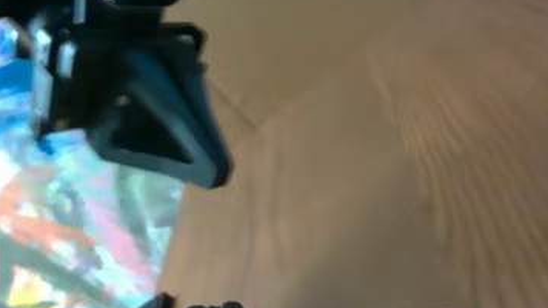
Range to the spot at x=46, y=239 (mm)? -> It's roughly 1068 millimeters from the lens.
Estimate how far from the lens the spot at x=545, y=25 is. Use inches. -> Depth: 22.0 inches.
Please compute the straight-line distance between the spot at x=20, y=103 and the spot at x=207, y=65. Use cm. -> Close to 38.4 centimeters.
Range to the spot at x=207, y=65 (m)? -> It's 0.919 meters away.
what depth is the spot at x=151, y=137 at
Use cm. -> Looks like 24.9 centimeters.
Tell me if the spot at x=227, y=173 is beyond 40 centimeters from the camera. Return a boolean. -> False
